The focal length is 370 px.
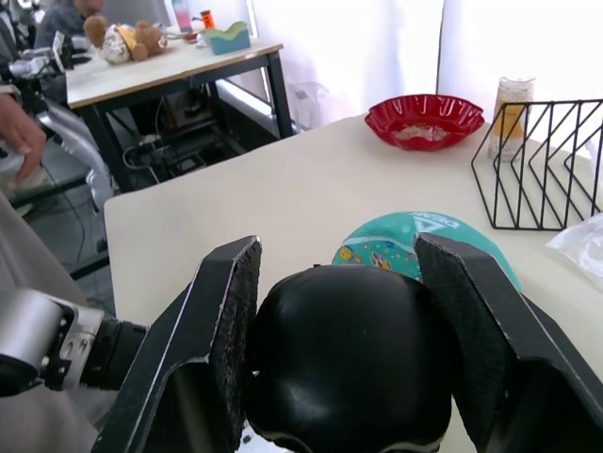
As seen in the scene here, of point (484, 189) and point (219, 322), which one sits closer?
point (219, 322)

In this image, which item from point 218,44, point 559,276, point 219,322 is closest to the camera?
point 219,322

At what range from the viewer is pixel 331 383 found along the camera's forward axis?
0.065 m

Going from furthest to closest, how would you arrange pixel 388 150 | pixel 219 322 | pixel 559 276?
pixel 388 150 → pixel 559 276 → pixel 219 322

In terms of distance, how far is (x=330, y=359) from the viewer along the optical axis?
6.7 centimetres

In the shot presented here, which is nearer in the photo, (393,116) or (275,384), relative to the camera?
(275,384)

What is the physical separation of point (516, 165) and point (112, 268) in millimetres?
695

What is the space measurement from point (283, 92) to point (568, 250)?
1.269 metres

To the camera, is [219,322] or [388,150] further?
[388,150]

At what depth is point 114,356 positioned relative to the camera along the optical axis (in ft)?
1.030

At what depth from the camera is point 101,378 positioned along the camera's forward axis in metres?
0.306

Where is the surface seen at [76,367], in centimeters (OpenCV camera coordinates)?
(-17.8, 11.4, 29.3)

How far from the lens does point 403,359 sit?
68 mm

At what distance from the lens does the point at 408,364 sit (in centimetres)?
6.7

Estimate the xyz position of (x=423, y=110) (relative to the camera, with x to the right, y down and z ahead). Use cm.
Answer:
(27.6, -25.4, 83.4)

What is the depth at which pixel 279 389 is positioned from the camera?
0.067 metres

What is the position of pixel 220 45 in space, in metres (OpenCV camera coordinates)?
(-0.306, -0.674, 1.401)

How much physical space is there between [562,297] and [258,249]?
45.4 cm

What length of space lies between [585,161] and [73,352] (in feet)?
2.490

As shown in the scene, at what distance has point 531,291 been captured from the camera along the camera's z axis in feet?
1.422

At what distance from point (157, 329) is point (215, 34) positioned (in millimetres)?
1536

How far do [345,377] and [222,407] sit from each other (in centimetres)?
2.1

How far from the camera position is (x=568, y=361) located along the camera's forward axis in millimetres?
57
